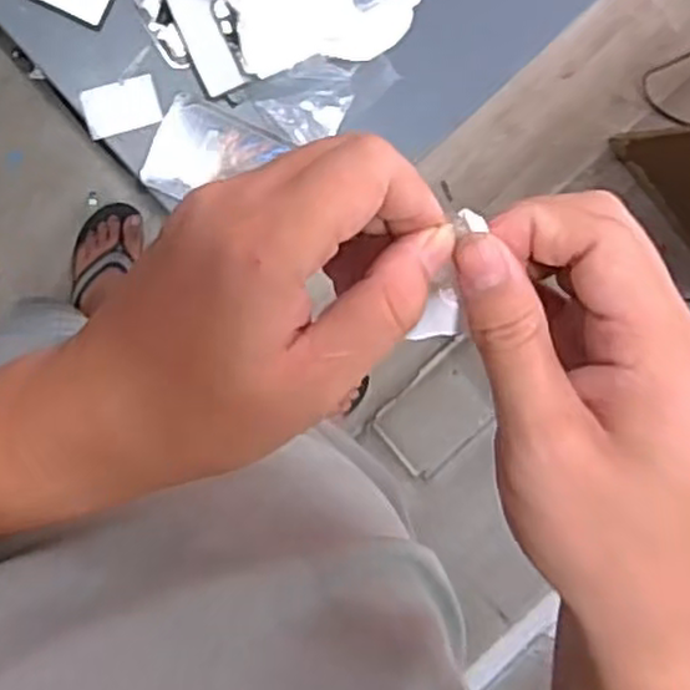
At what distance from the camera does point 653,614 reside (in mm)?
286

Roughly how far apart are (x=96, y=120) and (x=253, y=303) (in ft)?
1.614

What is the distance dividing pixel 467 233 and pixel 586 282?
3.9cm

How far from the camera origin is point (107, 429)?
264mm

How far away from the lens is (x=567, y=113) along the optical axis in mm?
1483

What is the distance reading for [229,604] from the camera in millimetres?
293

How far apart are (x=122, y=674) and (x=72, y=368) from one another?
0.286 feet

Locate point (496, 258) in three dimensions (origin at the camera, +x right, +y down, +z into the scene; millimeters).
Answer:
(48, -30, 281)

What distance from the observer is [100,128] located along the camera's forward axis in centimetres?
66.7

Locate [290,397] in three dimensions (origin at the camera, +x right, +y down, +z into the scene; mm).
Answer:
(-17, 14, 259)

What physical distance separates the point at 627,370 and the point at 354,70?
48.5 centimetres

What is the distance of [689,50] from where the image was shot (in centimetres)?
148.9

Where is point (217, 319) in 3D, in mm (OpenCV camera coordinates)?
(-37, -9, 241)

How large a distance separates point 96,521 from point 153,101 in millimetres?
448

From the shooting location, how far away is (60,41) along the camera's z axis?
0.647 m

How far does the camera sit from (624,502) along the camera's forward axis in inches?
10.50

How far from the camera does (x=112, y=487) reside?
276mm
